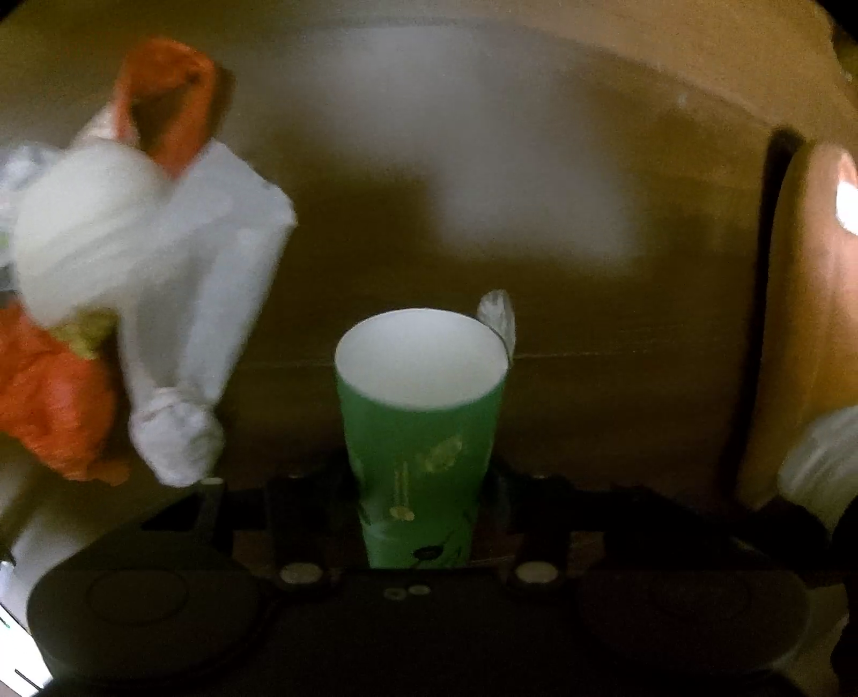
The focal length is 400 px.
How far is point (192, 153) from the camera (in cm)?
11.5
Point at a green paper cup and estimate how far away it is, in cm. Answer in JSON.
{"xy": [424, 429], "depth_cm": 8.7}
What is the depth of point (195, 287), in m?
0.124
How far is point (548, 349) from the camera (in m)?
0.174
